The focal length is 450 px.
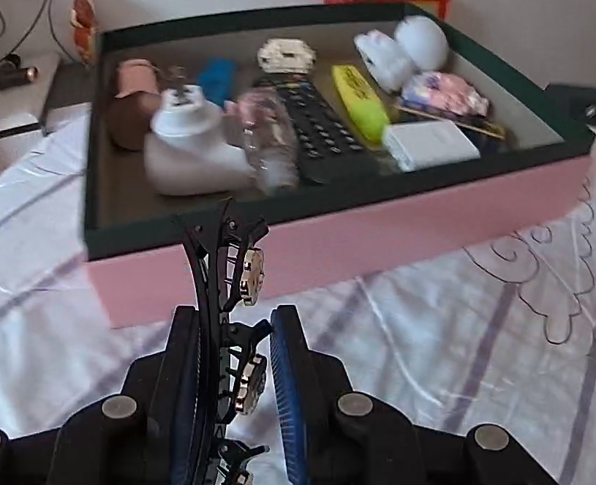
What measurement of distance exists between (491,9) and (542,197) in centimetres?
157.5

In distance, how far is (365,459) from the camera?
0.226 feet

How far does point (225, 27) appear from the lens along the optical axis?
33.3 cm

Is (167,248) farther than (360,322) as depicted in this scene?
No

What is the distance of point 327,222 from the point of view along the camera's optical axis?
0.186 metres

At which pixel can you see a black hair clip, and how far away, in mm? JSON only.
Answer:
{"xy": [224, 366], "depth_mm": 111}

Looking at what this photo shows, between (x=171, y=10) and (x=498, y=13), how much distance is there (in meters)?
1.208

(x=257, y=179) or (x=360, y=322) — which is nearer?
(x=360, y=322)

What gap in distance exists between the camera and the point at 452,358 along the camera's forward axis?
19.0 centimetres

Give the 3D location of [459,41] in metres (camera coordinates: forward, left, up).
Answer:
(0.318, -0.134, 0.155)

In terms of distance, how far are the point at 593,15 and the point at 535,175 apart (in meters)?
2.120

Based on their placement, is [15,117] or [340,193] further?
[15,117]

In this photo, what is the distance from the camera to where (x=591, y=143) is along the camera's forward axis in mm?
223

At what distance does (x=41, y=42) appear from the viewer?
40.51 inches

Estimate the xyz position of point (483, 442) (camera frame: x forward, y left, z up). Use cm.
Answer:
(7.1, -3.5, -3.6)

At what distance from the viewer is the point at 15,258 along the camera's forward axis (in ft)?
0.693

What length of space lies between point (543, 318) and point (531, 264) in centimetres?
3.5

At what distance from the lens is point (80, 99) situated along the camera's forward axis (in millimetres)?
950
